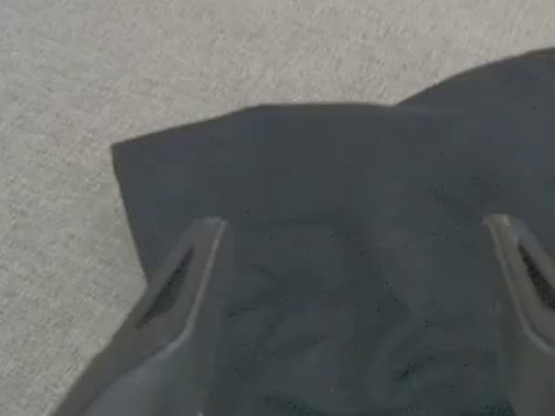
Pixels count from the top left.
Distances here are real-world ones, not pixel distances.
est. distance the spot at (8, 356) to the spot at (294, 382): 8.1 cm.
camera distance the spot at (84, 1) minus the spot at (491, 190): 11.4 cm.
farther one between the spot at (8, 356) and the spot at (444, 402): The spot at (8, 356).
the spot at (84, 1) to the spot at (89, 17) straight line: 1.2 cm.
measured depth of the spot at (294, 382): 16.7 cm.
